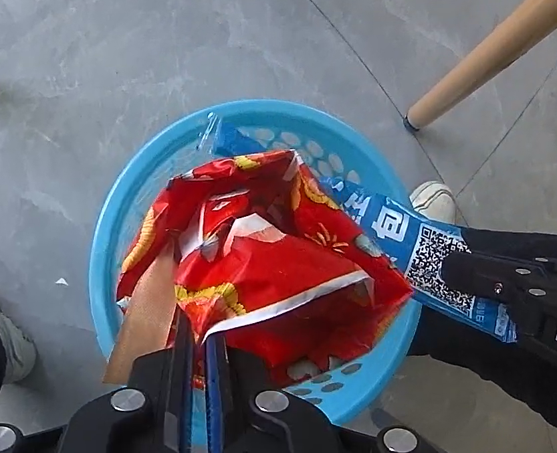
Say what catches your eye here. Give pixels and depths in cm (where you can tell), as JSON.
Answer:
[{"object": "blue basket", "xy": [105, 249]}, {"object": "crumpled red snack bag", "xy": [259, 263], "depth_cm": 11.5}, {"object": "grey floor", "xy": [125, 15], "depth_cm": 48.0}]

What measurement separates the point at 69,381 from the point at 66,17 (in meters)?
0.49

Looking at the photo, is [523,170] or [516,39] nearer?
[516,39]

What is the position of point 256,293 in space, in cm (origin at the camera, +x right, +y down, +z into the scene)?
(-0.6, 1.8, 11.2)

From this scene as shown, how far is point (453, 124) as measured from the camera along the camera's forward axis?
0.64 metres

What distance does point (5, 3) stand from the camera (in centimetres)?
42.5

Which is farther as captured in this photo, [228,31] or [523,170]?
[523,170]

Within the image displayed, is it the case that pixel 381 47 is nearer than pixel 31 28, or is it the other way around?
pixel 31 28

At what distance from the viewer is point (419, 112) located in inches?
22.09

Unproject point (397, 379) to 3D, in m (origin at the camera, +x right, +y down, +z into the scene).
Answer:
(0.185, 0.224, 0.570)

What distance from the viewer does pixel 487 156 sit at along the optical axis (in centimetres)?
65.9

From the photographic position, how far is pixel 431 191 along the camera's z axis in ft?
1.86

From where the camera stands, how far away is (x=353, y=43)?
0.59 meters

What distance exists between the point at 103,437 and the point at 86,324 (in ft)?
1.42

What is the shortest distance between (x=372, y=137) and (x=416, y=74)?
156mm

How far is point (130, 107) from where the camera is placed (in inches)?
18.71

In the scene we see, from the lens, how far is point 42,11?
44.3 centimetres

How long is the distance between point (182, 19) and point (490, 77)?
1.339 ft
